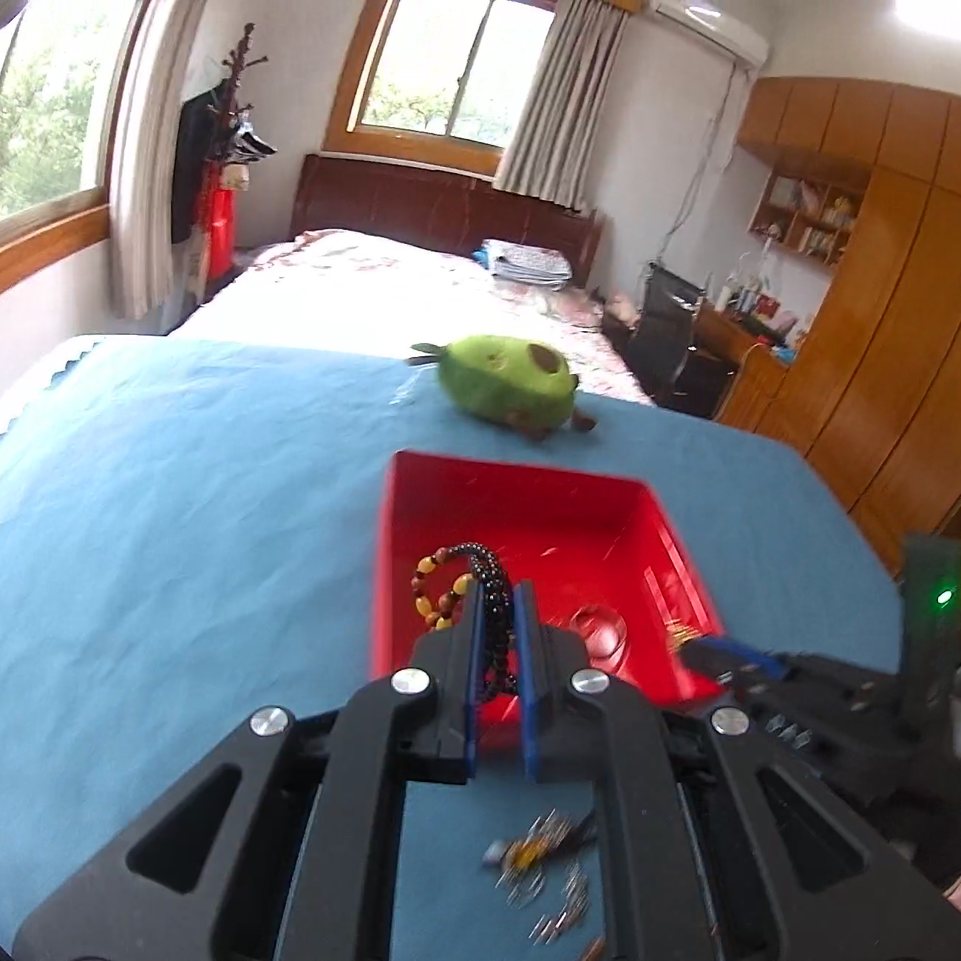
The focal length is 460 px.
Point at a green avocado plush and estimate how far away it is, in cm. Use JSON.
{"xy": [514, 381], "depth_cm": 51.8}
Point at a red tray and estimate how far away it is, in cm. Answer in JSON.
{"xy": [592, 538], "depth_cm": 45.0}
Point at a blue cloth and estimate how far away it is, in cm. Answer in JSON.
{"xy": [153, 565], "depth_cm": 28.3}
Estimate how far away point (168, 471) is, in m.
0.358
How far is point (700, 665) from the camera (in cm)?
20.7
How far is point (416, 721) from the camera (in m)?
0.072
